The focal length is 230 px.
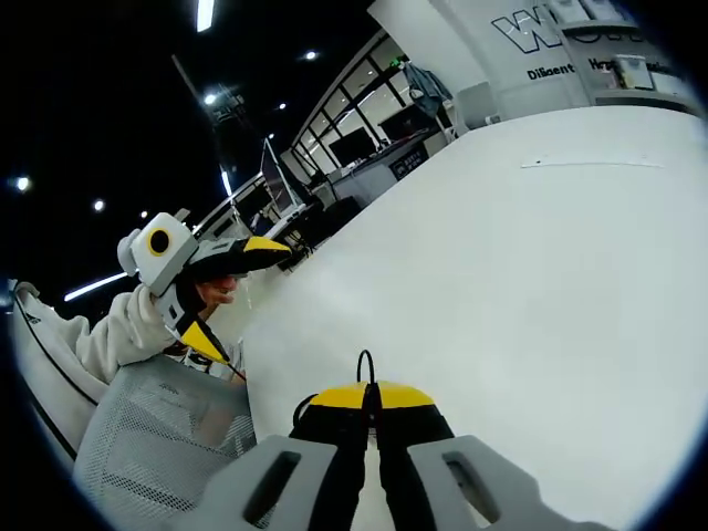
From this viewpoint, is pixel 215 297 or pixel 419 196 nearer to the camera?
pixel 215 297

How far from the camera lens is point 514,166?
13.80 inches

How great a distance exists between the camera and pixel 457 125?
1.91 meters

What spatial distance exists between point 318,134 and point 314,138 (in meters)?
0.14

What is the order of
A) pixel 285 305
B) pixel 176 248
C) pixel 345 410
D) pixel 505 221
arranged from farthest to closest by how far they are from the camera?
pixel 285 305 → pixel 505 221 → pixel 176 248 → pixel 345 410

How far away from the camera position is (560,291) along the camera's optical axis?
0.14m

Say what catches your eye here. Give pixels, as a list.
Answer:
- ring (364, 366)

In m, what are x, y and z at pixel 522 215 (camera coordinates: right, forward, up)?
(0.193, 0.237, 0.071)

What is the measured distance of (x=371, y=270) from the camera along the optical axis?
35.8cm

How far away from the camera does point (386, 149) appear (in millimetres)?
2253

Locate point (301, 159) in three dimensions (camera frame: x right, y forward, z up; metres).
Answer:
(-1.415, 4.618, 2.482)

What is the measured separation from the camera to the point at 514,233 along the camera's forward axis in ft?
0.73

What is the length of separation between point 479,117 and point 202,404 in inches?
101.01

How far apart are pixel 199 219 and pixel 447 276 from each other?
5.51m

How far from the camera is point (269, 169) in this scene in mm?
704

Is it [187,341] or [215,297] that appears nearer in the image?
[187,341]

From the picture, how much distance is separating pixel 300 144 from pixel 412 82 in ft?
12.03

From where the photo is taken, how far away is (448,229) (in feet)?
1.04
